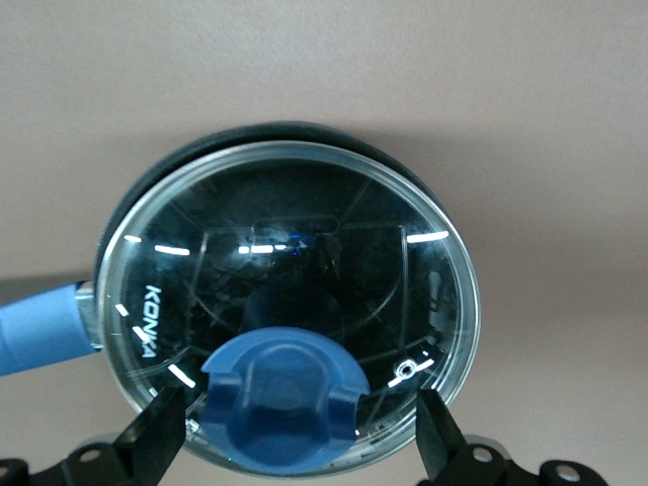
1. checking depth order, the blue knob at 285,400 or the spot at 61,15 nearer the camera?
the blue knob at 285,400
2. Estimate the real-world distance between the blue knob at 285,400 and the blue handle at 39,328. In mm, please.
124 mm
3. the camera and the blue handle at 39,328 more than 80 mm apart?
yes
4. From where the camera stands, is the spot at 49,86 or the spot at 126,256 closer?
the spot at 126,256
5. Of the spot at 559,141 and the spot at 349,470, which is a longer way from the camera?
the spot at 559,141
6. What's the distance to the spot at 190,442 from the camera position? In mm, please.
185 mm
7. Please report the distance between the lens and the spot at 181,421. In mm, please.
147 mm
